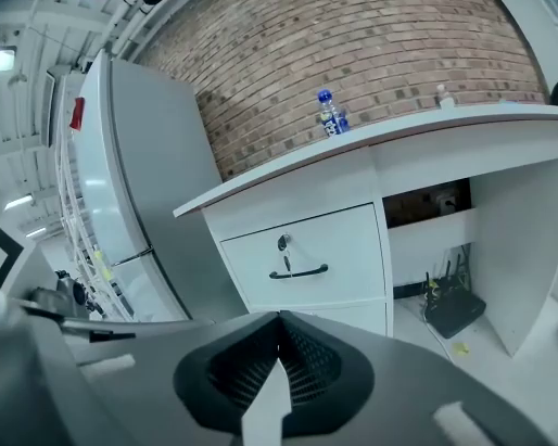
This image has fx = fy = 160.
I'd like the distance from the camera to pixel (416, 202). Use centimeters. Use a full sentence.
Pixel (416, 202) is at a depth of 63.5 cm.

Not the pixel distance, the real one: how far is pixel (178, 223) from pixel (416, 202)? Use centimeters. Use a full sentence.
The distance from pixel (178, 223) to pixel (416, 202) is 101.6 cm.

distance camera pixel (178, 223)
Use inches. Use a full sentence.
In this image, the depth of pixel (178, 223) is roughly 22.0 in.

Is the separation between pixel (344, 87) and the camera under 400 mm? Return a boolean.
false

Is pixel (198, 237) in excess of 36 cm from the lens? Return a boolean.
true

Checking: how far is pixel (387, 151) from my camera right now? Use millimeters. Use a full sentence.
The estimated depth of pixel (387, 151) from the camera is 200 mm.

